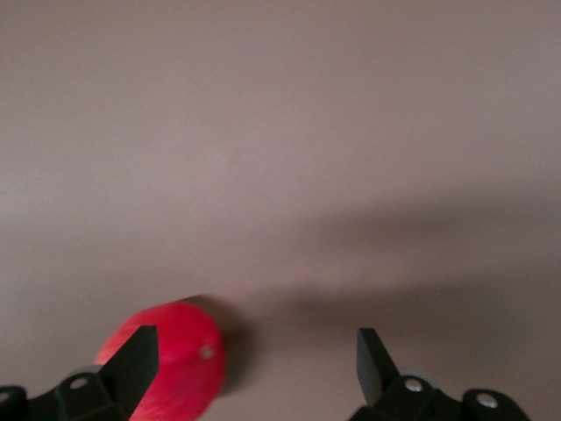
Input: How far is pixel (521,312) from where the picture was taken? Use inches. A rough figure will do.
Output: 8
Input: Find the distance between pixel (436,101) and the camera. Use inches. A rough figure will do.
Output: 8
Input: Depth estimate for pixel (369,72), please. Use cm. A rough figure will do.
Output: 22
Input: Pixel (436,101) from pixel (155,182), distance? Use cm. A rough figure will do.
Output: 20
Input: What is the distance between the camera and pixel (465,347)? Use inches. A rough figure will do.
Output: 9
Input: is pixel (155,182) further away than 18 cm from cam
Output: Yes
